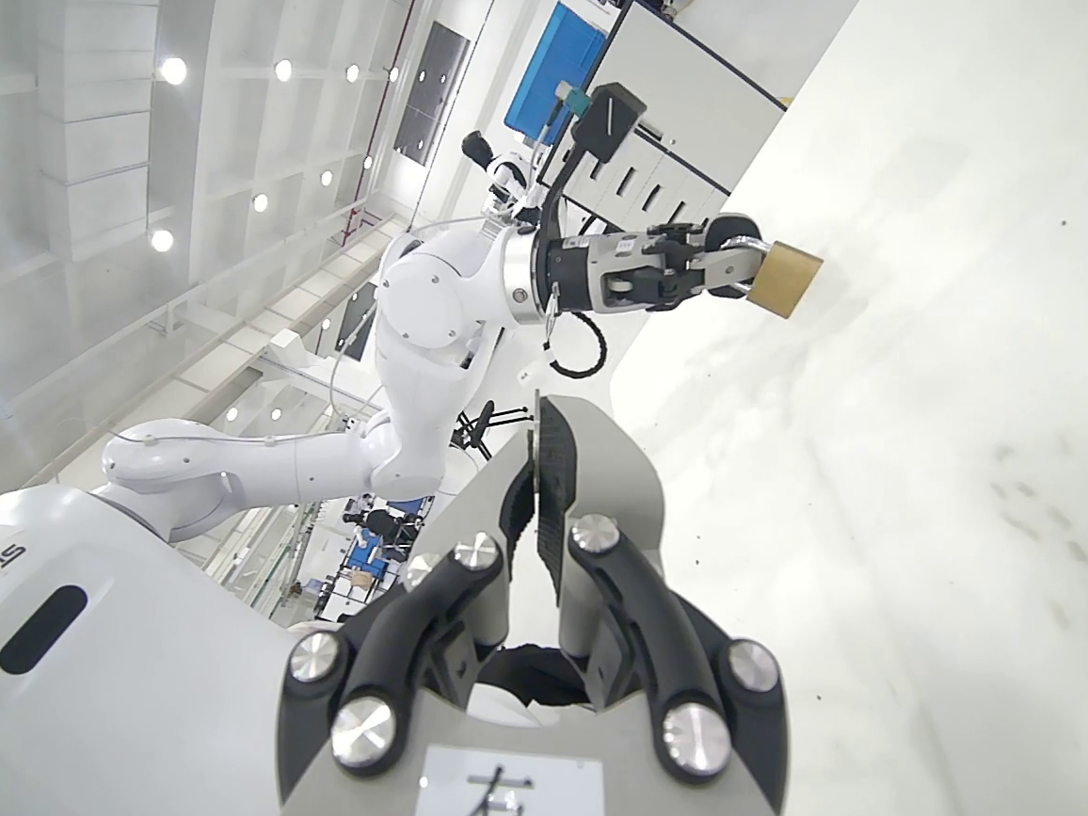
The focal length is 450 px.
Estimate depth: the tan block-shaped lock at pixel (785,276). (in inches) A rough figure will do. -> 12 inches
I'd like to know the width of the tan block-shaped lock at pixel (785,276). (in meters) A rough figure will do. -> 0.03 meters
